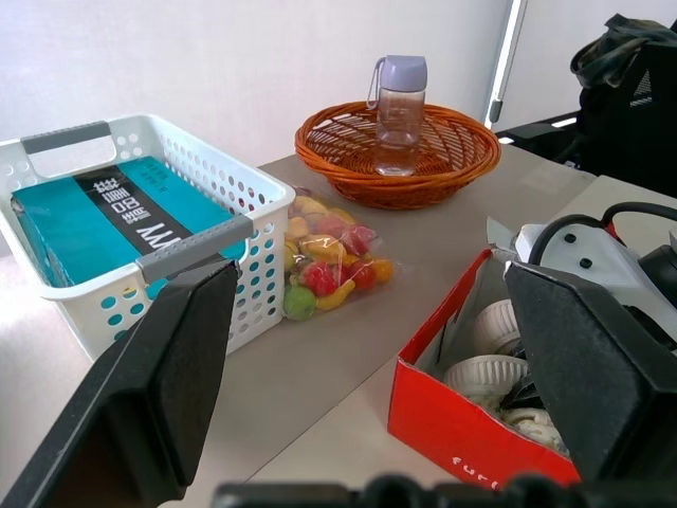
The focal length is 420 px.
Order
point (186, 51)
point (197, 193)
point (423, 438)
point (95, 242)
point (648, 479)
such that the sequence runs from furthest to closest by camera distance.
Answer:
1. point (186, 51)
2. point (197, 193)
3. point (95, 242)
4. point (423, 438)
5. point (648, 479)

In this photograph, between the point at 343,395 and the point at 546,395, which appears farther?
the point at 343,395

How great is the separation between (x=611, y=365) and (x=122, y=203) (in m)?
0.394

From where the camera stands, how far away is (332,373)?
1.102 ft

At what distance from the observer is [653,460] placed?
62 millimetres

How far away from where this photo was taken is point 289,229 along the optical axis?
41.2 cm

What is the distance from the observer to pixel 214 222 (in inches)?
13.90

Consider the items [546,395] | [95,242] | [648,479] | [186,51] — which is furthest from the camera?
[186,51]

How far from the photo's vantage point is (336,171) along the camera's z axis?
48.8 cm

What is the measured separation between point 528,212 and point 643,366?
1.732 feet

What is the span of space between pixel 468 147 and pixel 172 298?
59.6 cm

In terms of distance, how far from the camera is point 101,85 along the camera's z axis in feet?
1.880

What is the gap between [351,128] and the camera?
25.66 inches

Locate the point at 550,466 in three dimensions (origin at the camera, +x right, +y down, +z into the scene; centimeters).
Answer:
(11.4, 11.2, 21.7)

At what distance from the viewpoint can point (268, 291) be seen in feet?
1.119

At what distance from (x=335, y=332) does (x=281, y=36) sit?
1.910 feet

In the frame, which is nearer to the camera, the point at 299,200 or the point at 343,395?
the point at 343,395

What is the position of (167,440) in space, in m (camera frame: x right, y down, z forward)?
(-0.026, 0.029, 0.065)

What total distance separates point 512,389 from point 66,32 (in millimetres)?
642

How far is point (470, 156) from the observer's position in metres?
0.592

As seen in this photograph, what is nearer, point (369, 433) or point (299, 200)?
point (369, 433)

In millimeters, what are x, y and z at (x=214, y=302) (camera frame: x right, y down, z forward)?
(-25, 10, 85)

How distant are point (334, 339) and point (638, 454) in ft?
1.007
